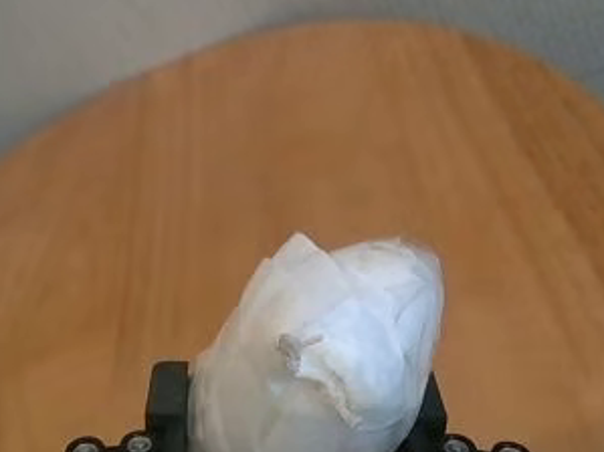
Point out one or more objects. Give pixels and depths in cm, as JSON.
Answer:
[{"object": "bag", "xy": [330, 340], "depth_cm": 12.9}]

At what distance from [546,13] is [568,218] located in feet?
0.794

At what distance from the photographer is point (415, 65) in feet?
1.303

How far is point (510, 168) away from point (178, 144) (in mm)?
213

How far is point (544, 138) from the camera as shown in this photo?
318 millimetres

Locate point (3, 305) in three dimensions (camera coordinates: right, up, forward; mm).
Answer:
(-168, -45, 437)

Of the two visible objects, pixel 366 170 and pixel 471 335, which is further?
pixel 366 170

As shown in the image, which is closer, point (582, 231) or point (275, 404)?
point (275, 404)

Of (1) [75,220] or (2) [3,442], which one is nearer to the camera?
(2) [3,442]

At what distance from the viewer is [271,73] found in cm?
46.4

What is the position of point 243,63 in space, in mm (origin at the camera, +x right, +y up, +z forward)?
(-37, 101, 489)

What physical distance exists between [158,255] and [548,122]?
0.193 meters

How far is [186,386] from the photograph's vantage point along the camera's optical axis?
155 mm

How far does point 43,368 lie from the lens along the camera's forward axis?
14.95 inches

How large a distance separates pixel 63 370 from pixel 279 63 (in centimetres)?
21.4

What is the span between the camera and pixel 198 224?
396mm

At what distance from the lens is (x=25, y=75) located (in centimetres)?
57.5

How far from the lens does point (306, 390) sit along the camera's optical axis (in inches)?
5.09
